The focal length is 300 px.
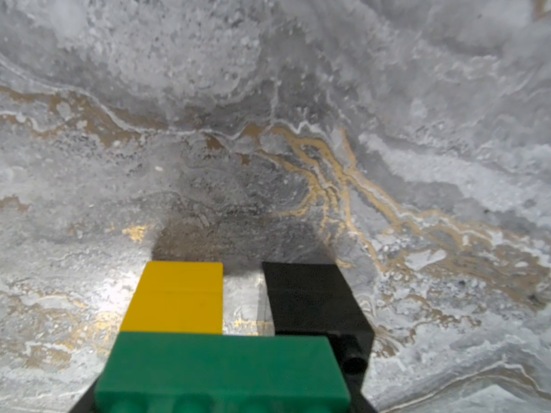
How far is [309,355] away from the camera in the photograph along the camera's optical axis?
0.078m

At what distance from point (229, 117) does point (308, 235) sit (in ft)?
0.172

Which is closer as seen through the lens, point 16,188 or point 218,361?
point 218,361

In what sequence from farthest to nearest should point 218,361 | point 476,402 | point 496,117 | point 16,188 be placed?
point 476,402, point 496,117, point 16,188, point 218,361

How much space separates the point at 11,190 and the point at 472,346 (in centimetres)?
20.7

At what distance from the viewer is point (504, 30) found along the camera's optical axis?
0.362 feet

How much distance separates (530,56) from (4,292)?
0.694 ft

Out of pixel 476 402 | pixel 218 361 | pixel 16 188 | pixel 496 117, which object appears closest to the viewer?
pixel 218 361

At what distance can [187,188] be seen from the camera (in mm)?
110

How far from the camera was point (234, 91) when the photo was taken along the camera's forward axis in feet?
0.334

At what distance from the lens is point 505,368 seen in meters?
0.164

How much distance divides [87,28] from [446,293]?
16.6cm

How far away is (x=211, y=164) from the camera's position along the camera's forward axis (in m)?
0.109

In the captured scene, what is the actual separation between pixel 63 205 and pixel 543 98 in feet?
0.567

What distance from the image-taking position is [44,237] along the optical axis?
107mm

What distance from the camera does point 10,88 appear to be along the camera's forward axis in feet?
0.292

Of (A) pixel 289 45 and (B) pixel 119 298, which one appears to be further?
(B) pixel 119 298

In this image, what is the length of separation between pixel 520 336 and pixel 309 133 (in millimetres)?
134

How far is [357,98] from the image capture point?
0.359ft

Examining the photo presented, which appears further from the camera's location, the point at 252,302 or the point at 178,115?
the point at 252,302

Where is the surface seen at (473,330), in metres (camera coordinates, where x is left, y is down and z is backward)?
(-0.087, 0.052, -0.153)

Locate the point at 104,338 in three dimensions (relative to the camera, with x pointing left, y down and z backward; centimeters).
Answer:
(7.8, 5.6, -12.6)

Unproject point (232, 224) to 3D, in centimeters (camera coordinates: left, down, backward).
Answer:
(1.7, 0.7, -11.8)
